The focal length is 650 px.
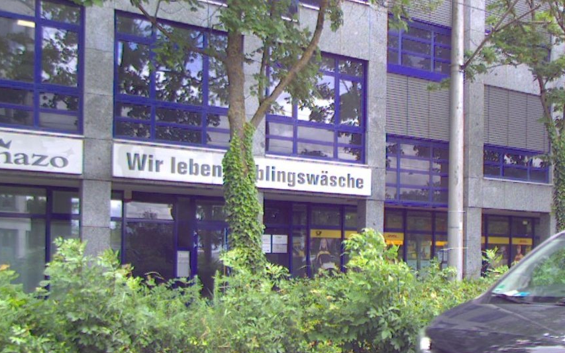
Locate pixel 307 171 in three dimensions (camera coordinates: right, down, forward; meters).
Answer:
(0.67, -0.12, 17.00)

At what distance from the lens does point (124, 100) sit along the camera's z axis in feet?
50.1

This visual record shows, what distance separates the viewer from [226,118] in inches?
462

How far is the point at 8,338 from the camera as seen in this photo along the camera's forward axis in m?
4.45

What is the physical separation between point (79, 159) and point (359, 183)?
23.7 feet

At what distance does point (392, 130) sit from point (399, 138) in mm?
372

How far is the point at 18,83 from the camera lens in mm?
14358

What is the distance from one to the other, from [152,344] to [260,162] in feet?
37.0

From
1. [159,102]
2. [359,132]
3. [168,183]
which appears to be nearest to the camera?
[159,102]

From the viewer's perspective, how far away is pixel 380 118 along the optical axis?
18426mm

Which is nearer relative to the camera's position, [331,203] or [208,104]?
[208,104]

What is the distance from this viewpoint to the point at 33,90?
14.4 m

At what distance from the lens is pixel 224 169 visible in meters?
11.7

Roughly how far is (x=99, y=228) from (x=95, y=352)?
990cm

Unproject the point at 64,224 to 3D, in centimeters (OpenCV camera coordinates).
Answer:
(-561, 120, 1717)

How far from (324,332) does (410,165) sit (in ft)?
45.9

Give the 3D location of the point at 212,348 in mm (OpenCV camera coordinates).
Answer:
(-618, 1457, 5673)

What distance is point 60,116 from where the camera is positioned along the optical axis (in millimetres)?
14620

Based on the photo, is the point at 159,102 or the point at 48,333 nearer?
the point at 48,333

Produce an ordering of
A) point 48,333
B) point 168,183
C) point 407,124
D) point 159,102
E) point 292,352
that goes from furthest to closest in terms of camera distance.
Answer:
point 407,124 → point 168,183 → point 159,102 → point 292,352 → point 48,333

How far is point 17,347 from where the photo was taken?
4.55 metres

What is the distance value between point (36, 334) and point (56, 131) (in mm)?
10204

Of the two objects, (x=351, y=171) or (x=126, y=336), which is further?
(x=351, y=171)
